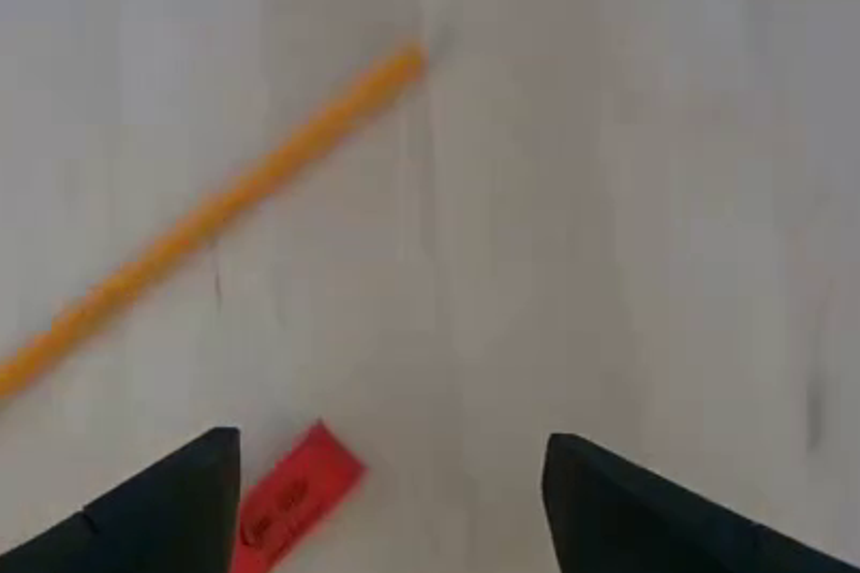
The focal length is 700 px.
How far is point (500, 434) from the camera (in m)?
0.195
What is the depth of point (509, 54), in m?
0.203
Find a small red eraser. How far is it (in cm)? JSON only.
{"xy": [288, 503], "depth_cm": 19.3}
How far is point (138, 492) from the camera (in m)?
0.082
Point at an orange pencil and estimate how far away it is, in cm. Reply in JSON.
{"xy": [179, 243], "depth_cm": 20.2}
